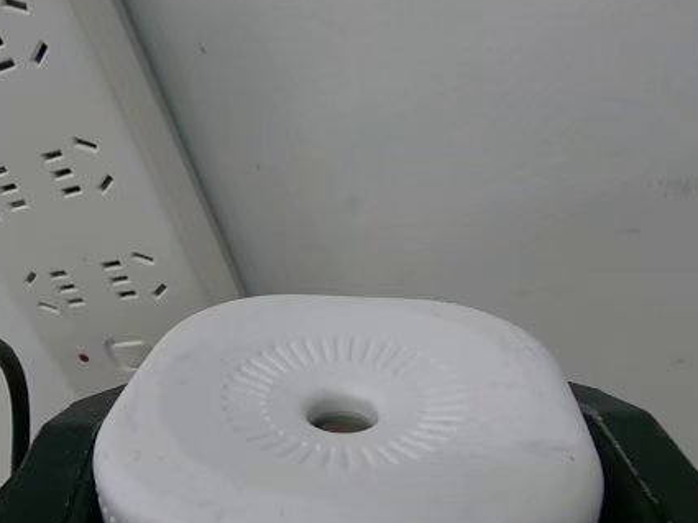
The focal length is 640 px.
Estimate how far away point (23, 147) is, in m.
0.188
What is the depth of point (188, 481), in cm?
6.4
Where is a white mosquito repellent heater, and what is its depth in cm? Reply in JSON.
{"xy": [350, 487], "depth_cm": 6.2}
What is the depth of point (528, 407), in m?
0.072
